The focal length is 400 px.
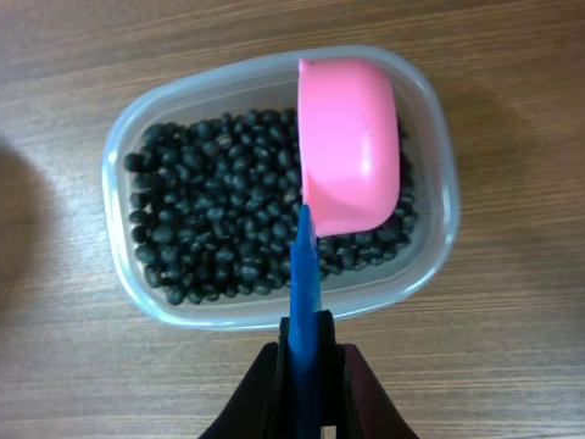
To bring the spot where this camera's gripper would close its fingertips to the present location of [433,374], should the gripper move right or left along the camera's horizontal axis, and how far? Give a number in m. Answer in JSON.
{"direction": "right", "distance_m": 0.080}

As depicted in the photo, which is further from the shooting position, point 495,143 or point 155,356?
point 155,356

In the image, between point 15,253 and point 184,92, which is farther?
point 15,253

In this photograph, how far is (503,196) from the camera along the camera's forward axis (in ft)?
0.750

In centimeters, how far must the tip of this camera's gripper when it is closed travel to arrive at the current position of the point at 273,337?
16.3

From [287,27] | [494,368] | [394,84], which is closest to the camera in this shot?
[394,84]

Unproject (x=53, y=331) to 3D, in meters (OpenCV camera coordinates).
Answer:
(-0.164, 0.077, 0.279)

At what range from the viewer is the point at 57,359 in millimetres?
278

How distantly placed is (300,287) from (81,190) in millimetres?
239

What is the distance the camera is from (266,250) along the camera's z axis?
0.208m

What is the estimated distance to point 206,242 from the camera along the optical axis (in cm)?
20.5

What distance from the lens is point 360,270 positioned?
210 millimetres

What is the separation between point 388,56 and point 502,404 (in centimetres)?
20.6

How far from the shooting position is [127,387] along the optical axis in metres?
0.268

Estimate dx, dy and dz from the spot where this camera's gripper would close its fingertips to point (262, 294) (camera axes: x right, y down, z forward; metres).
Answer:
(-0.019, 0.003, 0.104)

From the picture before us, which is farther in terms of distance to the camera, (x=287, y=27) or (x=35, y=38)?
(x=35, y=38)

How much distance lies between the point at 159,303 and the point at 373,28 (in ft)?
0.664

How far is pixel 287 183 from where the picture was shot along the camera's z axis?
0.213 m

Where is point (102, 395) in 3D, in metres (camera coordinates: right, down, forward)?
(-0.127, 0.119, 0.271)

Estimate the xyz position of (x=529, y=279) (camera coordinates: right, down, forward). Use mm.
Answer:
(140, 36, 225)

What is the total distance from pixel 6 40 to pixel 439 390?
37.6 centimetres

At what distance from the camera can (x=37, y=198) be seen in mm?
283

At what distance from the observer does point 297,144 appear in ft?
0.690

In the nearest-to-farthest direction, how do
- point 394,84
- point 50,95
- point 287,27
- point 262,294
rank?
1. point 394,84
2. point 262,294
3. point 287,27
4. point 50,95

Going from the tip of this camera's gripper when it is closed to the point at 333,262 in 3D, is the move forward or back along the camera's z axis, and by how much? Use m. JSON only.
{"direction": "forward", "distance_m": 0.111}

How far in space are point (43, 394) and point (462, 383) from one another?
278 mm
